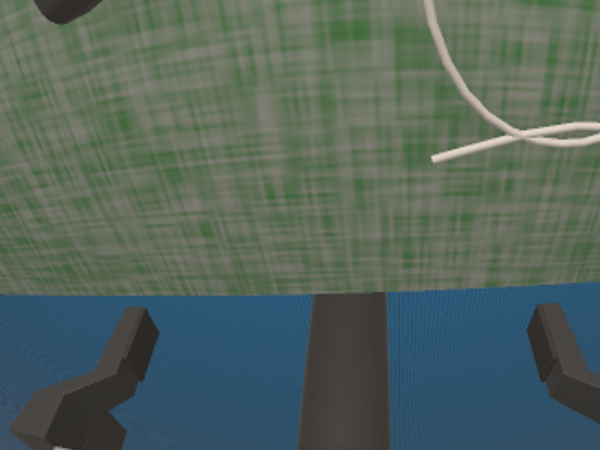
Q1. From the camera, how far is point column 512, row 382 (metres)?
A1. approx. 1.336 metres

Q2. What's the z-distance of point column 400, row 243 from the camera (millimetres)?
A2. approx. 222 millimetres

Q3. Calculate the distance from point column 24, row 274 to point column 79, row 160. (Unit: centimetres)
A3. approx. 12.5 centimetres

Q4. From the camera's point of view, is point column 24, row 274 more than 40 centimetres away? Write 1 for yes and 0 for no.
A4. 0

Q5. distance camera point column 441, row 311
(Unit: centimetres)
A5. approx. 113.6 centimetres

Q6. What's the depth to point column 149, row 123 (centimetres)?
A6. approx. 19.6 centimetres

